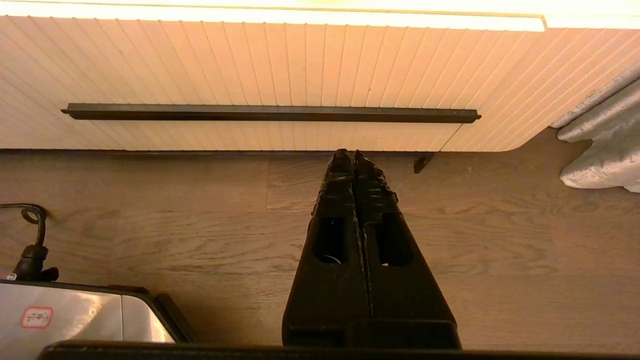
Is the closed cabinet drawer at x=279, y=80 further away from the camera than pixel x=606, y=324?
no
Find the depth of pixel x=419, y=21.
33.0 cm
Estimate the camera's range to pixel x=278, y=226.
66.6 cm
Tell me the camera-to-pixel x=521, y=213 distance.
69.0 cm
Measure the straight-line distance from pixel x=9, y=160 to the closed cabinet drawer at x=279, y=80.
71.7 cm
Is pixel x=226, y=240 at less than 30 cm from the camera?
no
